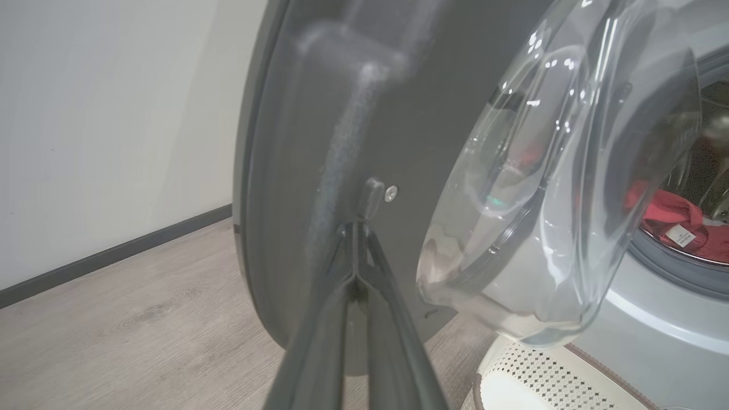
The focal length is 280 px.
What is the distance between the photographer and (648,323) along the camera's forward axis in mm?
443

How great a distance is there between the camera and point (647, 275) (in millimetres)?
430

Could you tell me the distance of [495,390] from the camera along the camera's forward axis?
0.557 metres

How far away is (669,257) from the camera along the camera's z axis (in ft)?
1.351

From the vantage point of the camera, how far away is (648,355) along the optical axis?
0.456m

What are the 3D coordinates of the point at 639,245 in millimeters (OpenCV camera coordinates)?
(438, 48, 430)

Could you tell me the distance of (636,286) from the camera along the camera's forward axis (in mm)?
445

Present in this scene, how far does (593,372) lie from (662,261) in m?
0.220

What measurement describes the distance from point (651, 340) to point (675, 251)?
15.6 cm

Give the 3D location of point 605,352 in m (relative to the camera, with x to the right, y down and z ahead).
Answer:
(0.455, 0.260, 0.510)

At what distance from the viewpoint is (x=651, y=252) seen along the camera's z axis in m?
0.423

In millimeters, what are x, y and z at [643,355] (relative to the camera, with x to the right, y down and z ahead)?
(488, 245, 462)

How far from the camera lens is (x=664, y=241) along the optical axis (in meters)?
0.437

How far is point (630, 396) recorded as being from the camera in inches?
16.99
